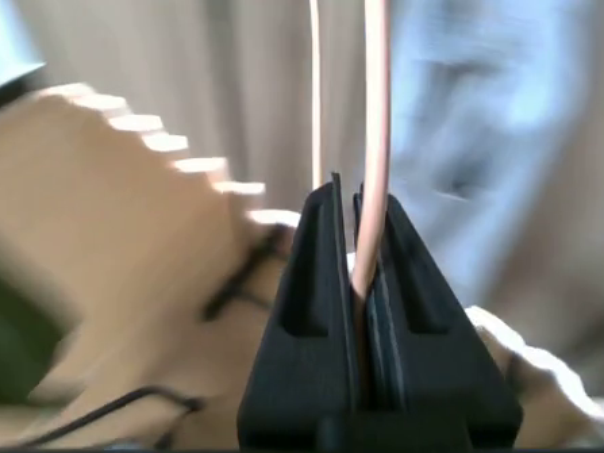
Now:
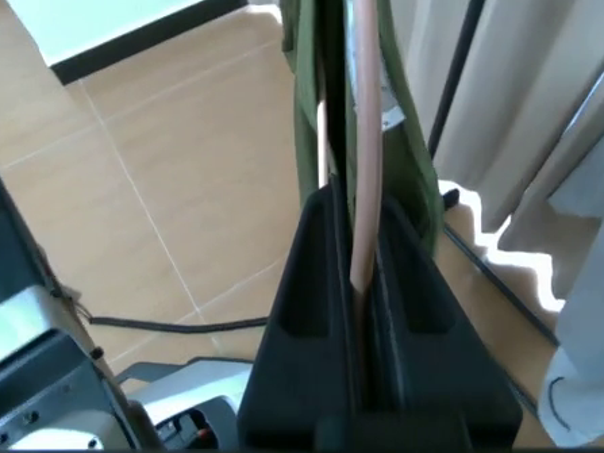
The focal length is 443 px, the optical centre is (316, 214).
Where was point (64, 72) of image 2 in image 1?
out of view
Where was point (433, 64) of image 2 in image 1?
[223, 104]
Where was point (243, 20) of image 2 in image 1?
[36, 102]
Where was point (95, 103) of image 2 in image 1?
out of view
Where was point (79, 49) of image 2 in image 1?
out of view
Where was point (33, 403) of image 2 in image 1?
out of view
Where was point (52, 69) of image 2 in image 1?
out of view
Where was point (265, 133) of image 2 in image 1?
[83, 208]
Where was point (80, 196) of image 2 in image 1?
out of view
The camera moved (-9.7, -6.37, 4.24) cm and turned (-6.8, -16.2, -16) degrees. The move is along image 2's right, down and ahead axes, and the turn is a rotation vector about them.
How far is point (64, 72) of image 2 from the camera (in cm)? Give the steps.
Match in image 1: out of view, so can't triangulate
Estimated depth ≈ 156.6 cm
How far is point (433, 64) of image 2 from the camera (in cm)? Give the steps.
Match in image 1: (223, 104)
Lens distortion: small
With the camera's turn undone = (223, 104) rotated by (6.8, 16.2, 16) degrees = (389, 43)
Parallax in x = 389 − 433 = -44 px
Pixels from centre = 389 − 316 = 73 px
Depth = (focal length × move right − pixels from centre × move ahead) ÷ parallax = (443 × (-9.7) − 73 × 4.24) ÷ (-44) = (-4297.1 − 309.52) ÷ (-44) = -4606.62 ÷ (-44) = 104.7 cm
